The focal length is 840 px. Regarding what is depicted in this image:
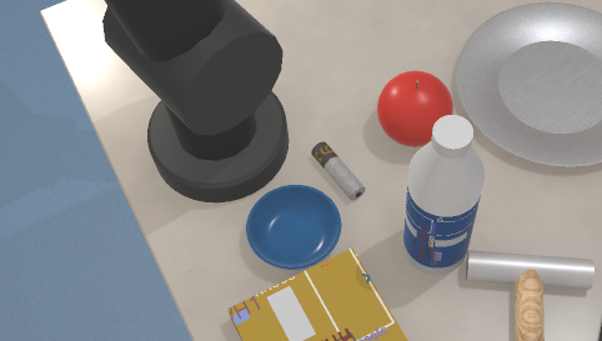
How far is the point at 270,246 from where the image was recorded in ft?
2.555

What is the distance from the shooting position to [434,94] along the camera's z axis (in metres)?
0.781

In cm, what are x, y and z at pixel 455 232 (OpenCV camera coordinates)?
(12.8, 5.2, 68.7)

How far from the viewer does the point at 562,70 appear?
2.821ft

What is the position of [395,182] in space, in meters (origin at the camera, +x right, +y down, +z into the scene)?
(0.092, 0.012, 0.810)

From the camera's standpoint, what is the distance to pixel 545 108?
837 mm

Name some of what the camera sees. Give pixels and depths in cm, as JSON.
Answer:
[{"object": "bottle", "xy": [442, 197], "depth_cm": 64.1}, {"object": "bowl", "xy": [294, 226], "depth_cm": 78.9}, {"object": "plate", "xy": [558, 84], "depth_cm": 85.1}]

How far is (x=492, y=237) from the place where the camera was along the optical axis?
77.2 centimetres

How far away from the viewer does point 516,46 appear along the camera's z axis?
87.8cm

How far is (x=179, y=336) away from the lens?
55.70 inches

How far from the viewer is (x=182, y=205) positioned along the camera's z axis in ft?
2.671
